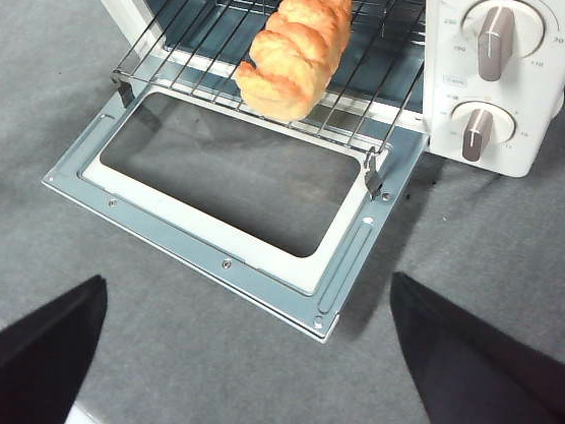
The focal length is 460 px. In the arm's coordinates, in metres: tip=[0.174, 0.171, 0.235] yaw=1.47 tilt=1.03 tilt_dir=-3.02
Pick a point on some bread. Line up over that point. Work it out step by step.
Bread: pixel (299, 47)
Going straight down, the gripper lands at: (363, 415)
Offset right in the picture ≈ 0.005 m (measured parallel to the ground, though from here the point appears left of the landing spot)
Offset up in the picture ≈ 0.198 m
Picture right, in the arm's axes = (cos(yaw), sin(yaw)) = (cos(1.47), sin(1.47)) = (0.101, 0.995)
Picture up, in the arm's axes = (-sin(yaw), cos(yaw)) = (-0.995, 0.101)
Move = offset right · picture right + offset up · picture up = 0.005 · (0.101, 0.995) + 0.198 · (-0.995, 0.101) = (-0.197, 0.025) m
Target = tip + move = (0.174, 0.171) + (-0.197, 0.025) = (-0.023, 0.196) m
Distance to move = √((-0.197)² + 0.025²) = 0.199 m
Lined up to begin with (within 0.02 m)? 0.199 ≥ 0.02, so no
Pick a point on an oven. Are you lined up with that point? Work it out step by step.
Oven: pixel (270, 205)
Going straight down, the gripper lands at: (363, 415)
Offset right in the picture ≈ -0.053 m
Offset up in the picture ≈ 0.159 m
Picture right, in the arm's axes = (cos(yaw), sin(yaw)) = (cos(1.47), sin(1.47)) = (0.101, 0.995)
Picture up, in the arm's axes = (-sin(yaw), cos(yaw)) = (-0.995, 0.101)
Move = offset right · picture right + offset up · picture up = -0.053 · (0.101, 0.995) + 0.159 · (-0.995, 0.101) = (-0.164, -0.037) m
Target = tip + move = (0.174, 0.171) + (-0.164, -0.037) = (0.010, 0.134) m
Distance to move = √((-0.164)² + (-0.037)²) = 0.168 m
Lined up (within 0.02 m)? 0.168 ≥ 0.02, so no
